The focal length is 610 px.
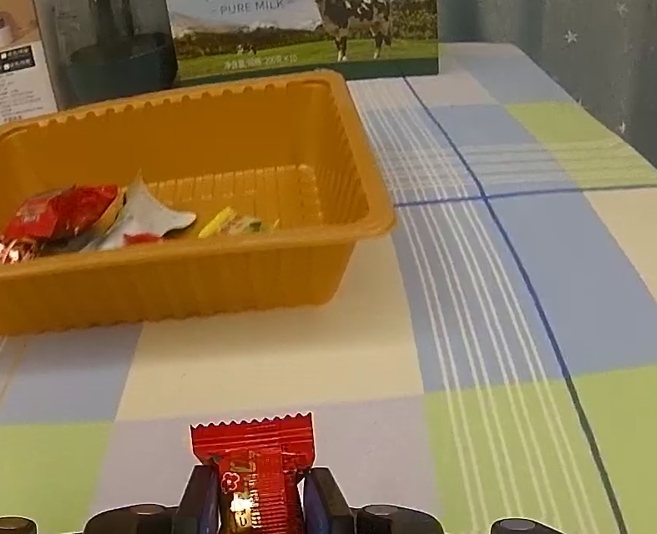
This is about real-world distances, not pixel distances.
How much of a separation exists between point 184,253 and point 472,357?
0.490 feet

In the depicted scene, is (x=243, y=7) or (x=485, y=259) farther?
(x=243, y=7)

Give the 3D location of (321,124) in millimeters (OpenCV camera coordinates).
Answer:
(-4, -103, 446)

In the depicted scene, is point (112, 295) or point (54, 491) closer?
point (54, 491)

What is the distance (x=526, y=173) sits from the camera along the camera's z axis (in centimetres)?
45.8

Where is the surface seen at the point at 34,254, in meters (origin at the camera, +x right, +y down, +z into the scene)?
(-0.177, -0.010, 0.349)

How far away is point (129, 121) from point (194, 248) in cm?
20.9

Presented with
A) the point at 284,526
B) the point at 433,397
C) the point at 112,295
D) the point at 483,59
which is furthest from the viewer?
the point at 483,59

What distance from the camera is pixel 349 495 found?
0.243 m

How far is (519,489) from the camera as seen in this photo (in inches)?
9.41

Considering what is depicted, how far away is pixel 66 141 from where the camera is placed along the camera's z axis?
44.5 cm

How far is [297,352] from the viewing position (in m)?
0.316

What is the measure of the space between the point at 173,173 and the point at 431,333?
0.246 m

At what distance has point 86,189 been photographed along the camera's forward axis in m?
0.371

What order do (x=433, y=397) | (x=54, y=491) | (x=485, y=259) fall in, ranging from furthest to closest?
(x=485, y=259)
(x=433, y=397)
(x=54, y=491)

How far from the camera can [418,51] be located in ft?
2.091

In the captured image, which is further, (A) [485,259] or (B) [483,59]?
(B) [483,59]

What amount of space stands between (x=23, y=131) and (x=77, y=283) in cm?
20.8

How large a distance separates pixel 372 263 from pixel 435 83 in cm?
32.7

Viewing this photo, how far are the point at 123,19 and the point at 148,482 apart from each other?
0.508m

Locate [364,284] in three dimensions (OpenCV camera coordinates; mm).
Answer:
(21, 10, 360)

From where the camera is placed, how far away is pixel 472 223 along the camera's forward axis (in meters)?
0.406

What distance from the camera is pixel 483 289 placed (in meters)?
0.349
